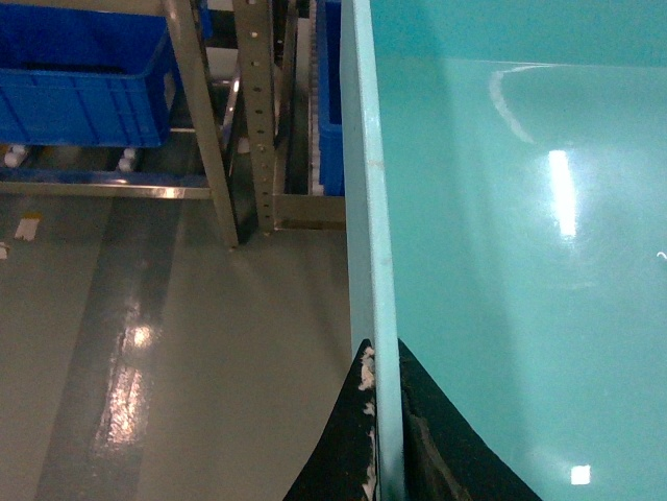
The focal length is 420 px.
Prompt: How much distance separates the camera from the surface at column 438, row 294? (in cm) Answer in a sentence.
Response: Measured from the camera, the surface at column 438, row 294 is 18.2 centimeters away.

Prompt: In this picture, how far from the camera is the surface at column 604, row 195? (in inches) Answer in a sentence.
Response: Looking through the camera, the surface at column 604, row 195 is about 8.1 inches away.

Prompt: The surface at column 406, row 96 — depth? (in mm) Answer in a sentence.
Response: From the viewpoint of this photo, the surface at column 406, row 96 is 207 millimeters away.

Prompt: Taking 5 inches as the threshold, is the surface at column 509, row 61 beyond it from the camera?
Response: Yes

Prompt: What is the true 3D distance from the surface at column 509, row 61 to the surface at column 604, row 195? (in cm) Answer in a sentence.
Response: The surface at column 509, row 61 and the surface at column 604, row 195 sit about 8.4 centimeters from each other.

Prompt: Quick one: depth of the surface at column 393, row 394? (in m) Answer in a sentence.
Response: The estimated depth of the surface at column 393, row 394 from the camera is 0.073 meters.

